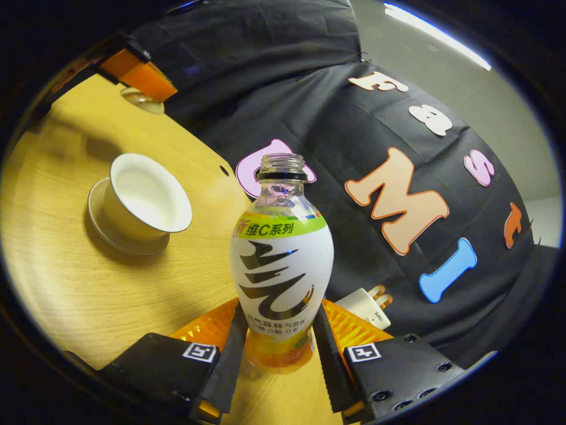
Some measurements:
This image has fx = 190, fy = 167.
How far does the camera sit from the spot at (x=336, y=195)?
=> 27.7 inches
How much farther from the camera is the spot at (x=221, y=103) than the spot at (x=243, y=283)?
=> 27.6 inches
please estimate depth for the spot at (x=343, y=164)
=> 27.8 inches
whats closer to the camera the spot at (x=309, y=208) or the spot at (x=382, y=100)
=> the spot at (x=309, y=208)
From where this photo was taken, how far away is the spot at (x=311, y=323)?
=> 4.0 inches
